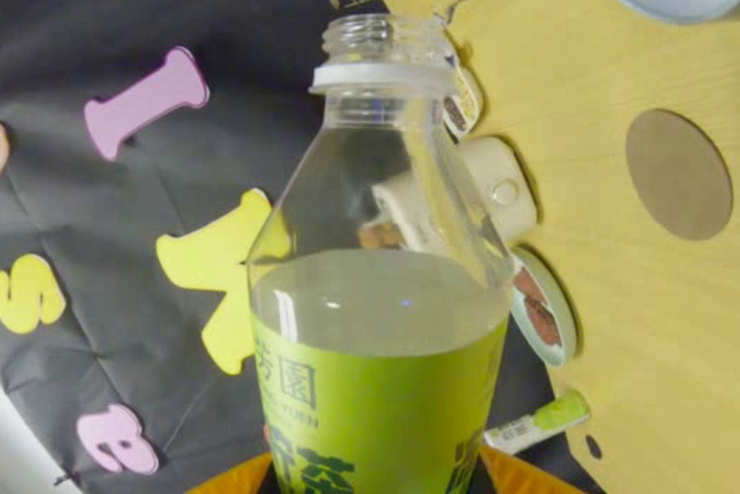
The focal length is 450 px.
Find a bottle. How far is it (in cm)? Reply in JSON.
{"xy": [379, 262], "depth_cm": 8.5}
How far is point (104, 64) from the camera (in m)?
0.73
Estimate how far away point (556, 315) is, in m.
0.57
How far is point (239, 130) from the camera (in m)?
0.76
